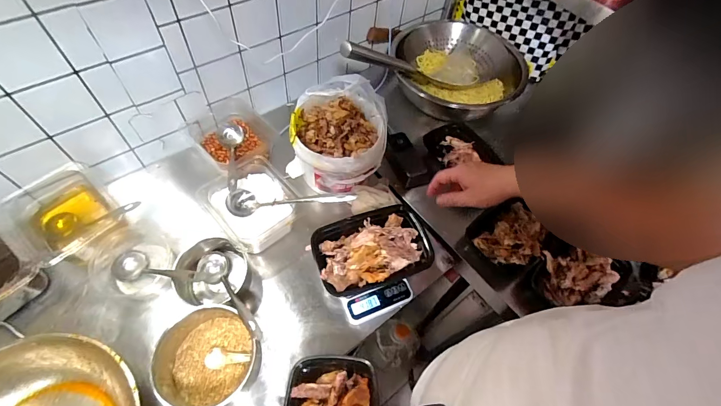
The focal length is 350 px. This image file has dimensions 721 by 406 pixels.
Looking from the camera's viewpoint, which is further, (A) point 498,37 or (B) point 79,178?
(A) point 498,37

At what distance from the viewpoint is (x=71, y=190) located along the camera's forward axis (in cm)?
68.4

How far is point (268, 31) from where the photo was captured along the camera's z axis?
76.3cm

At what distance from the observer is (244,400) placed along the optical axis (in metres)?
0.601

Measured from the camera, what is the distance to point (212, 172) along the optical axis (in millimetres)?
790

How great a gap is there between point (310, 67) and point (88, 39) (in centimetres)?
48.6

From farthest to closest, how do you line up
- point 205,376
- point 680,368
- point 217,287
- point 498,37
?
point 498,37, point 217,287, point 205,376, point 680,368

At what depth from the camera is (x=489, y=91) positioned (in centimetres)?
98.4

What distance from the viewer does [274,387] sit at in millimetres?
629

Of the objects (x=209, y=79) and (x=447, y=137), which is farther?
(x=447, y=137)

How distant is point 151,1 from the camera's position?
1.876ft

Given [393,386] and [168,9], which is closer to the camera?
[168,9]

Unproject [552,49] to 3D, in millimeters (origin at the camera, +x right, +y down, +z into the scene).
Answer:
(549, -439, 1012)

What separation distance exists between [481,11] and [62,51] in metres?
0.994

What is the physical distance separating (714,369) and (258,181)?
27.24 inches

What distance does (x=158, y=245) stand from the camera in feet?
2.336

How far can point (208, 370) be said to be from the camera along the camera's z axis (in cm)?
59.4

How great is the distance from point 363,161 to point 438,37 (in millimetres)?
598

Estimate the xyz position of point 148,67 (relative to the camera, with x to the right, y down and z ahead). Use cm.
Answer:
(-39.9, -25.5, 65.1)

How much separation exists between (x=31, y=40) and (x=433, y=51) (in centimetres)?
91.2

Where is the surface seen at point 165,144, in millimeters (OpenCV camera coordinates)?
(-447, -135, 796)

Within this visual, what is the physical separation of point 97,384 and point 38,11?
59.0cm

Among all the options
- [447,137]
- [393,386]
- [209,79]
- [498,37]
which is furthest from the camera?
[393,386]
